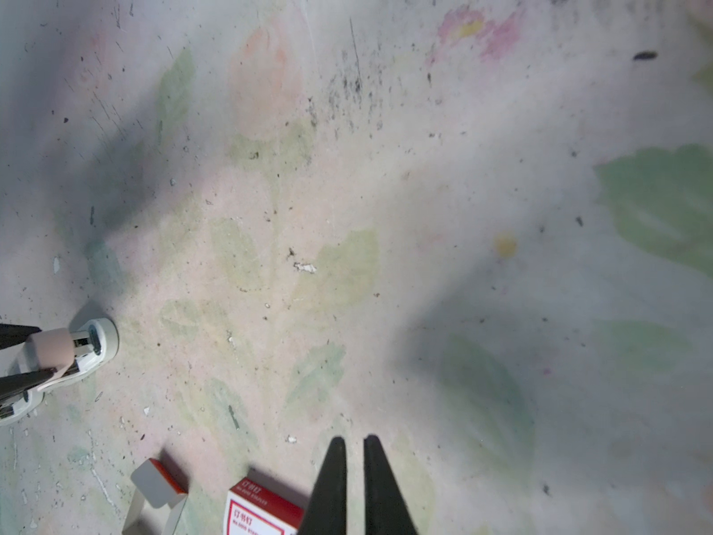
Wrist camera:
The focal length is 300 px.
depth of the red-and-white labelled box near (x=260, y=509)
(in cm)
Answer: about 13.6 cm
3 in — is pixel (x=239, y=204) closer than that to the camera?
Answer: no
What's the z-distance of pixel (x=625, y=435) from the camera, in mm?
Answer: about 93 mm
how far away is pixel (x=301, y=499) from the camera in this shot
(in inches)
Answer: about 5.6 in
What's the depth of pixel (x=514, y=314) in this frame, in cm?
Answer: about 10.4 cm
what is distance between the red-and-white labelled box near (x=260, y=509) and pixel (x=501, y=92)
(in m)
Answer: about 0.189 m
